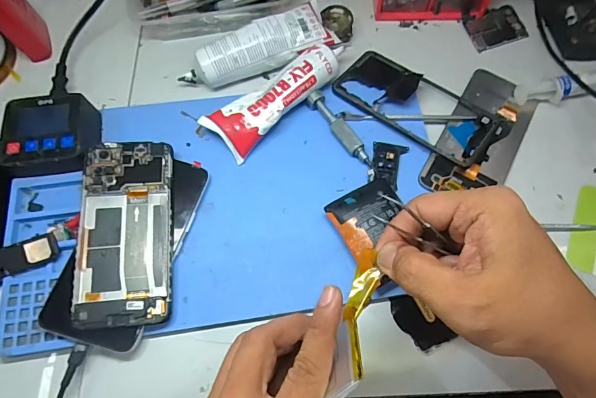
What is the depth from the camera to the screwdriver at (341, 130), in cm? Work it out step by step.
Opposite edges: (311, 93), (376, 174)
Physical span across the view ≈ 10.0 cm
Apparent span = √((376 - 311)² + (174 - 93)²) = 104 px
Focal length ≈ 400 px
Depth = focal length × physical span / apparent span = 400 × 10.0 / 104 = 38.5 cm
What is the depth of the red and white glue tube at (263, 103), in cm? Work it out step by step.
Opposite edges: (230, 150), (342, 46)
Physical span across the view ≈ 14.8 cm
Apparent span = √((342 - 230)² + (150 - 46)²) = 153 px
Depth = focal length × physical span / apparent span = 400 × 14.8 / 153 = 38.7 cm
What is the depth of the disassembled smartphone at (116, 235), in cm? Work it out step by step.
Opposite edges: (125, 142), (119, 327)
Physical span across the view ≈ 15.4 cm
Apparent span = √((125 - 119)² + (327 - 142)²) = 185 px
Depth = focal length × physical span / apparent span = 400 × 15.4 / 185 = 33.3 cm
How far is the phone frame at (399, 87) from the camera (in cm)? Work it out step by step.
Opposite edges: (345, 70), (489, 147)
Physical span across the view ≈ 16.4 cm
Apparent span = √((489 - 345)² + (147 - 70)²) = 163 px
Depth = focal length × physical span / apparent span = 400 × 16.4 / 163 = 40.2 cm
